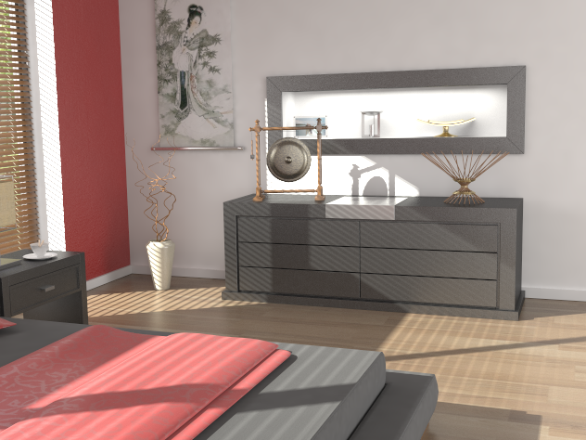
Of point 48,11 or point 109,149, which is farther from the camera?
point 109,149

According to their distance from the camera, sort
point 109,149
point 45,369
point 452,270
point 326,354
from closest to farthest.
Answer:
point 45,369 < point 326,354 < point 452,270 < point 109,149

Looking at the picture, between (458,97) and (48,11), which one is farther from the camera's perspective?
(458,97)

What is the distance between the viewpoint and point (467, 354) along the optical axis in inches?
155

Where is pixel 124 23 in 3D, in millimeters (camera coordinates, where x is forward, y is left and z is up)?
(5688, 1178, 1374)

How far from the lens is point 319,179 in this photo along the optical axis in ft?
16.6

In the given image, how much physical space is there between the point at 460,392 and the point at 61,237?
9.26 ft

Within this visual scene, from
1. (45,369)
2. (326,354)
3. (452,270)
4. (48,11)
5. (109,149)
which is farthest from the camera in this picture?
(109,149)

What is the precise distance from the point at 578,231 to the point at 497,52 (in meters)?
1.14

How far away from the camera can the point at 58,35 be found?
5021 mm

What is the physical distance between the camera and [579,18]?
188 inches

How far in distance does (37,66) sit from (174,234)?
150 centimetres

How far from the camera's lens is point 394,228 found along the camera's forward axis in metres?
4.69

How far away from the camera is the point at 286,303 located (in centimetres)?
494

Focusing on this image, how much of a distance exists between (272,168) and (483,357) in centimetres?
184

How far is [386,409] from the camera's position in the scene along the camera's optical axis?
272 cm

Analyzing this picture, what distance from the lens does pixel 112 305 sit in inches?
195

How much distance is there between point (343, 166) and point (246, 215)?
77cm

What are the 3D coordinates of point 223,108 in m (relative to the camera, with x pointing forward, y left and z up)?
(5.51, 0.47, 0.75)

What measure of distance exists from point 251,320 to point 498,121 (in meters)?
2.01

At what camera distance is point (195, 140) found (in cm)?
561

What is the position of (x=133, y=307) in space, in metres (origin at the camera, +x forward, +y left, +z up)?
(4.90, 0.96, -0.53)
